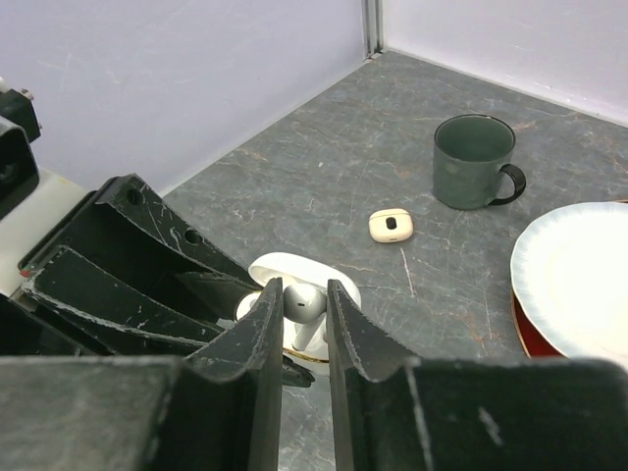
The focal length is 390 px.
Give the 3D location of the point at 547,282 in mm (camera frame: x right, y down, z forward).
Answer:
(237, 46, 384)

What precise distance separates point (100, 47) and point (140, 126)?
0.123m

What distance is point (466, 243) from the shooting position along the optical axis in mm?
463

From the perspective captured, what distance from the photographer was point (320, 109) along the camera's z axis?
2.268ft

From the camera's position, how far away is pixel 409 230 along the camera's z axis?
467mm

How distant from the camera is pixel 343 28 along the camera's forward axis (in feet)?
2.531

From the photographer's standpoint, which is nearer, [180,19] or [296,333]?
[296,333]

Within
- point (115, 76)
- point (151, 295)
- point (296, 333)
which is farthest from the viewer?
point (115, 76)

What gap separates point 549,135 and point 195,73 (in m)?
0.554

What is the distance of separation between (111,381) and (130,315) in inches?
5.67

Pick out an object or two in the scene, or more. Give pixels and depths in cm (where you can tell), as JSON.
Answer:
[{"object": "dark green mug", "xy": [473, 162]}, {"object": "small peach case", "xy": [392, 224], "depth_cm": 47.2}, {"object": "white earbud", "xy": [302, 301], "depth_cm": 14.7}]

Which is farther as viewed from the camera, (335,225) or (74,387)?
(335,225)

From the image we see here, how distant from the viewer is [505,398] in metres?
0.032

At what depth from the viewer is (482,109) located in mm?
616

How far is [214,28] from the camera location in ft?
1.984

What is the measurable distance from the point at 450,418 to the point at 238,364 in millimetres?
51

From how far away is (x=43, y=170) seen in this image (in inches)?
6.83

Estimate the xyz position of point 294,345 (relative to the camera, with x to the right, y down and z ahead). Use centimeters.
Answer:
(-0.7, 4.7, 16.4)
